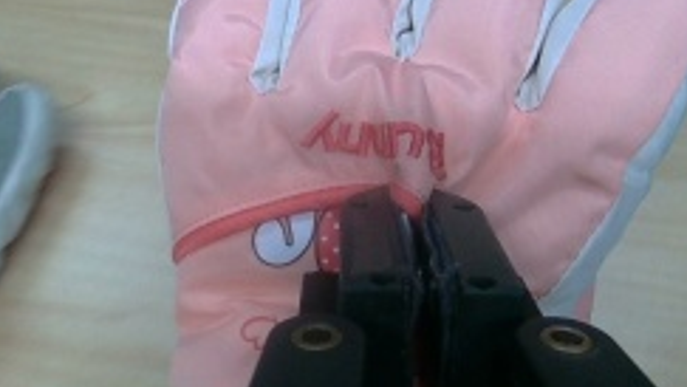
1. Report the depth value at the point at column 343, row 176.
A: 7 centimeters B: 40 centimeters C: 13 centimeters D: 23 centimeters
C
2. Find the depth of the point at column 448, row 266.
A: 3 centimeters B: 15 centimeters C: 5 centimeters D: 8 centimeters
D
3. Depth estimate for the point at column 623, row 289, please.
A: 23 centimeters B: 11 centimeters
A
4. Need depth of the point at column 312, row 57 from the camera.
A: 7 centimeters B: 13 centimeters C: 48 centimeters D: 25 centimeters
B
